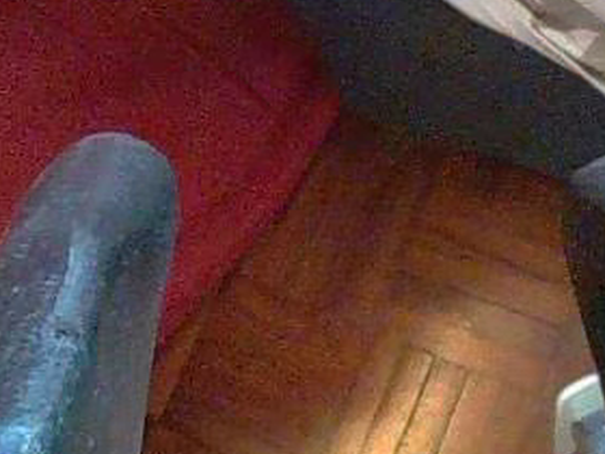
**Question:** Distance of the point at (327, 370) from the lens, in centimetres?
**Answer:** It's roughly 65.0 cm from the lens.

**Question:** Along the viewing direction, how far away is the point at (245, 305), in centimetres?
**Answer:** It's about 68.0 cm away.

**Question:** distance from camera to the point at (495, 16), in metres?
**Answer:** About 0.413 m from the camera.

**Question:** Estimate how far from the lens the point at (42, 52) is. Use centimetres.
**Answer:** The depth is 45.7 cm.

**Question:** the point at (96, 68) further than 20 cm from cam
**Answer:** Yes.

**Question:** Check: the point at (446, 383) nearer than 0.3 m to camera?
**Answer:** No.

